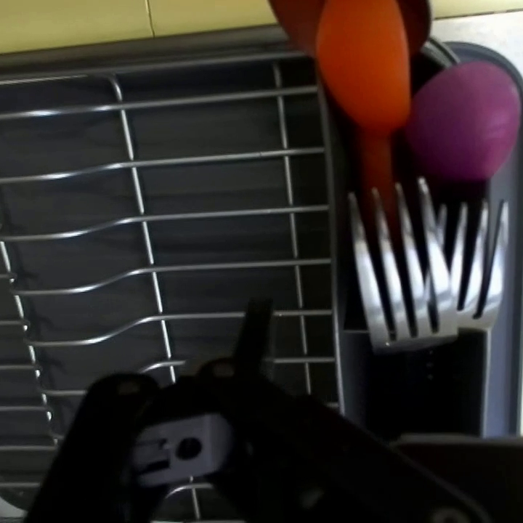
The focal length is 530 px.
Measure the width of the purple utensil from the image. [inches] 1.3 inches
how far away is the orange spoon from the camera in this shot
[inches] 5.8 inches
